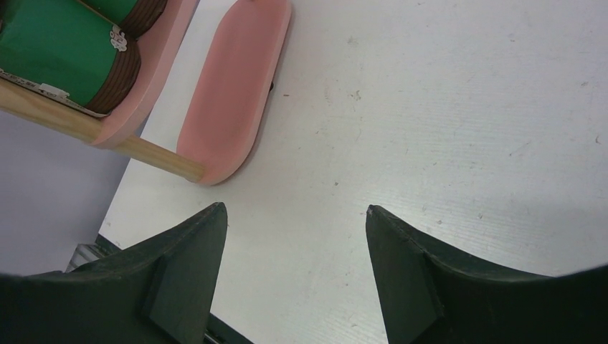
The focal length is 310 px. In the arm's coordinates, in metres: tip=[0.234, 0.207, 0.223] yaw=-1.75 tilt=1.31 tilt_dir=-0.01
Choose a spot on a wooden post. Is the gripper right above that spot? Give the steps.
Wooden post: pixel (26, 104)
Where the gripper would land: (412, 258)
Gap right in the image ≈ -0.297 m
Gap up in the image ≈ 0.143 m
Image right, in the arm's axes = (cos(yaw), sin(yaw)) = (cos(-1.75), sin(-1.75)) = (-0.178, -0.984)
Image up, in the arm's axes = (-sin(yaw), cos(yaw)) = (0.984, -0.178)
Move = gap right × image right + gap up × image up = -0.297 × (-0.178, -0.984) + 0.143 × (0.984, -0.178) = (0.194, 0.267) m
New position = tip + move = (0.234, 0.207) + (0.194, 0.267) = (0.428, 0.474) m
Distance to move = √(0.194² + 0.267²) = 0.330 m
Lined up (within 0.02 m)? 0.330 ≥ 0.02, so no
